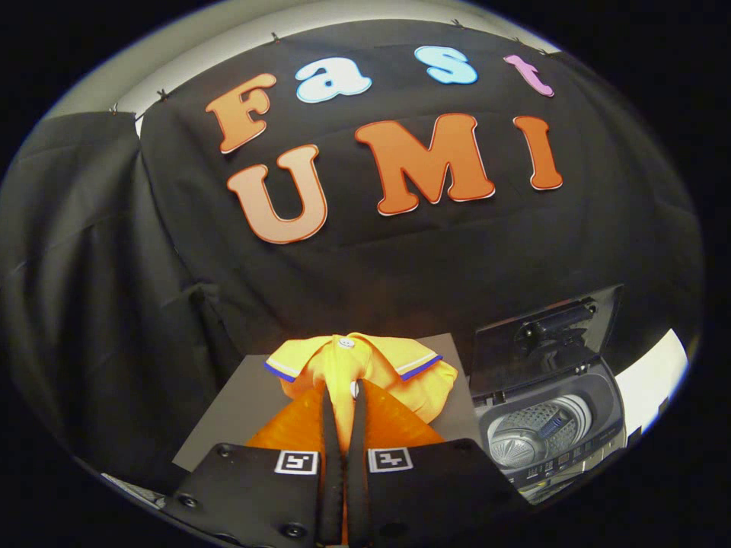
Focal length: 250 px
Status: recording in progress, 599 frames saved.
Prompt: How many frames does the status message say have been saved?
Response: 599 frames

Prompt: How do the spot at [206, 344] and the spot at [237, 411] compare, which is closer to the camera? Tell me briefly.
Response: I'd say the spot at [237, 411].

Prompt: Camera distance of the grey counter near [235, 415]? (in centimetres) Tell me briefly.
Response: 31.0 centimeters, roughly.

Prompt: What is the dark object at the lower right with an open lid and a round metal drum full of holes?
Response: It is a small top-loading washing machine.

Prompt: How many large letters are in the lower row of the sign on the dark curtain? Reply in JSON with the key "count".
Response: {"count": 3}

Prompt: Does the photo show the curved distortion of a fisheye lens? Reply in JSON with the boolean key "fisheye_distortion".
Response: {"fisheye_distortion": true}

